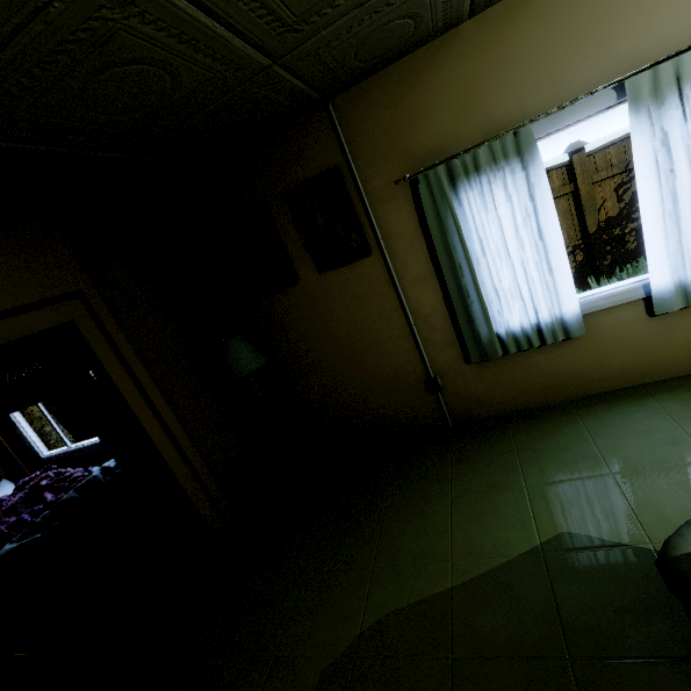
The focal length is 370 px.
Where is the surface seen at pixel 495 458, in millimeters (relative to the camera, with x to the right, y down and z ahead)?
(1133, 844, 2773)

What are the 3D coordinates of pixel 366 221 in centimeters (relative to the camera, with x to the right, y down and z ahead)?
(17, -98, 291)

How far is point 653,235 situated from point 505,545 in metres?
2.21

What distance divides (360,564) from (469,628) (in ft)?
2.60

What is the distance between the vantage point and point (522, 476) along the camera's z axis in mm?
2507

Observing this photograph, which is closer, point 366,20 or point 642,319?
point 366,20

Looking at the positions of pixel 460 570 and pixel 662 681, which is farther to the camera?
pixel 460 570

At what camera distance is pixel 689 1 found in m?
2.01

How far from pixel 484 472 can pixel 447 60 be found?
2809 mm

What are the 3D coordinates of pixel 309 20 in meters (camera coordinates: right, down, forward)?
(-0.15, -1.42, 1.62)

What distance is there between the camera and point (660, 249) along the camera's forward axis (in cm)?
243

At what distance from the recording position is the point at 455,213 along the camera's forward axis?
2663 mm

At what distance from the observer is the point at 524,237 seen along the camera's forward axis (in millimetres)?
2617

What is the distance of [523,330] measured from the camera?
2.87 m

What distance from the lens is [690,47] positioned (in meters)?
2.02

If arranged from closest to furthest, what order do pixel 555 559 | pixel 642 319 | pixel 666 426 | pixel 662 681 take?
pixel 662 681
pixel 555 559
pixel 666 426
pixel 642 319

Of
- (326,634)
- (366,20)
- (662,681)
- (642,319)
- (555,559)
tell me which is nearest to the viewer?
(662,681)

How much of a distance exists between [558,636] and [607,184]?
719 cm

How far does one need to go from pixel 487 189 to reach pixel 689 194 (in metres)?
1.23

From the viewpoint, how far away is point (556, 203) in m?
6.60

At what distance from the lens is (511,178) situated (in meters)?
2.50

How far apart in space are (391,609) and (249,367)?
1.96 meters

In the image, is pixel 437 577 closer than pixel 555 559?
No
